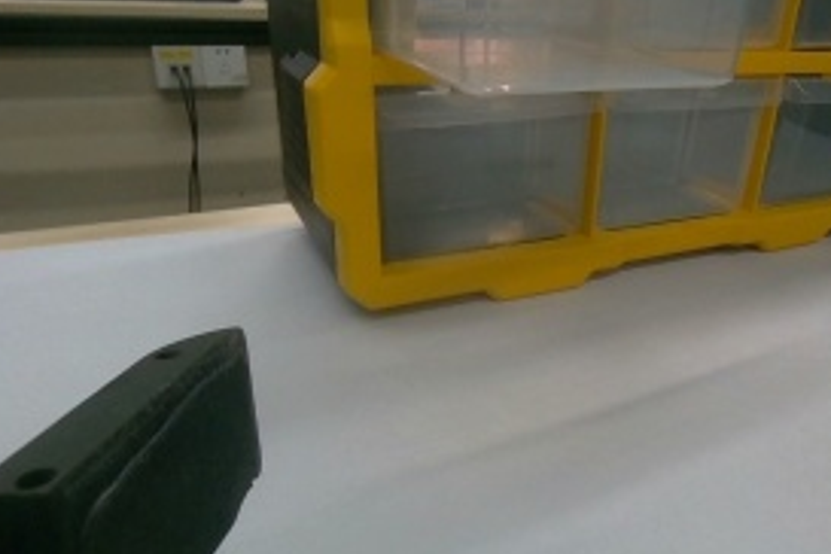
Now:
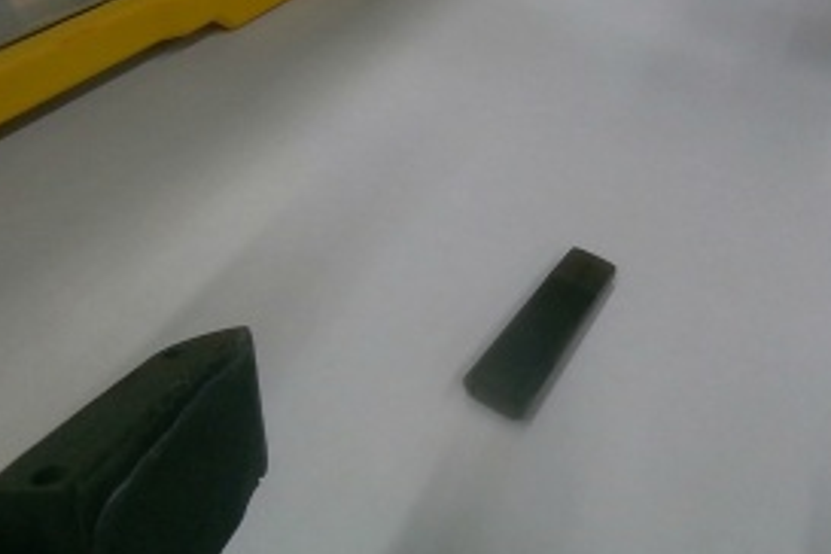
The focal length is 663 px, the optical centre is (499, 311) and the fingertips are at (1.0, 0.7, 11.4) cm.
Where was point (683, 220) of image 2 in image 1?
out of view
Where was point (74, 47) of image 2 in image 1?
[686, 232]
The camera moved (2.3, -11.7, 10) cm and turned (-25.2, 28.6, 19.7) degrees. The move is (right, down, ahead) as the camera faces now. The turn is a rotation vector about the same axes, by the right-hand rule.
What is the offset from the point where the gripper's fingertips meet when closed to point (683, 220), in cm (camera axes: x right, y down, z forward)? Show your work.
In image 1: out of view, so can't triangulate
Estimated depth ≈ 23.4 cm
Right of the camera = (x - centre x) * depth / focal length = (683 - 499) * 23.4 / 663 = 6.5 cm
Down from the camera = (y - centre y) * depth / focal length = (220 - 311) * 23.4 / 663 = -3.2 cm
Offset = (right, down, depth) - fingertips = (6.5, -3.2, 23.4) - (1.0, 0.7, 11.4) = (5.5, -3.9, 12.0) cm
Would closing now pinch that exact spot? no
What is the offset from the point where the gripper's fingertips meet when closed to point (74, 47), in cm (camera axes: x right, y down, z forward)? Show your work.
In image 1: (686, 232)
Lens distortion: small
With the camera's turn undone = (686, 232) rotated by (25.2, -28.6, -19.7) degrees = (248, -113)
Disparity in x = 248 - 74 = 174 px
Pixels from centre = 248 - 499 = -251 px
Depth = (focal length * move right - pixels from centre * move ahead) / disparity = (663 * 2.3 - (-251) * 10) / 174 = (1524.9 - (-2510)) / 174 = 4034.9 / 174 = 23.2 cm
Right of the camera ≈ -15.1 cm
Down from the camera ≈ -9.3 cm
Offset = (right, down, depth) - fingertips = (-15.1, -9.3, 23.2) - (1.0, 0.7, 11.4) = (-16.1, -10.0, 11.8) cm
Would closing now pinch that exact spot? no
